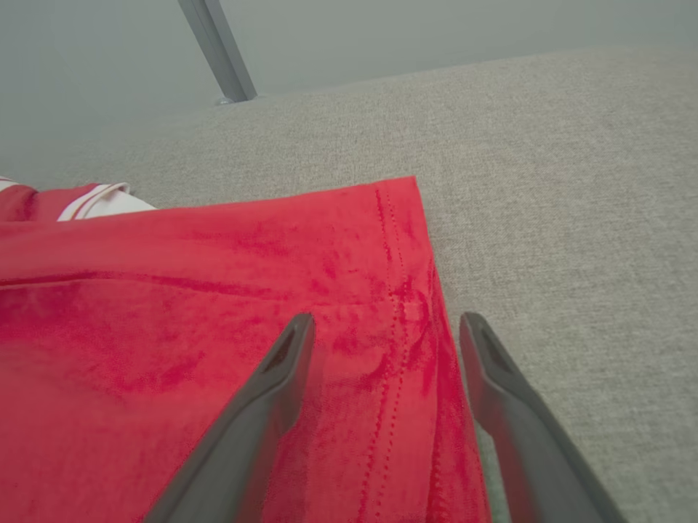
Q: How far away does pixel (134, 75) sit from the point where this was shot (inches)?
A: 23.3 in.
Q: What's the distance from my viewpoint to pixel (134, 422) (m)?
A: 0.111 m.
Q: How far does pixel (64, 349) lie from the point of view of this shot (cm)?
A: 13.5 cm.
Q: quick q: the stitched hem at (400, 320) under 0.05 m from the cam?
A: No.
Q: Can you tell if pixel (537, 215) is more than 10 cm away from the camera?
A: Yes.
